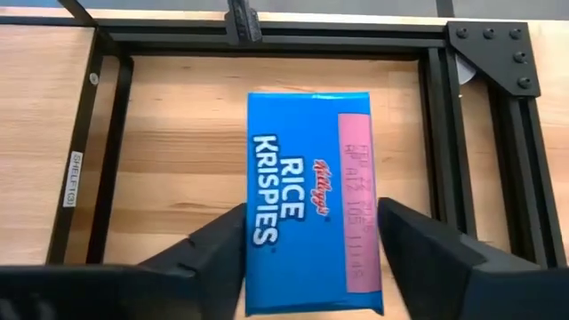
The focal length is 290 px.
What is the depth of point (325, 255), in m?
0.089
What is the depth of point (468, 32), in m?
0.224
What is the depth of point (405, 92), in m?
0.237
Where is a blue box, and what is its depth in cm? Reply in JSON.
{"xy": [313, 272], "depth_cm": 8.8}
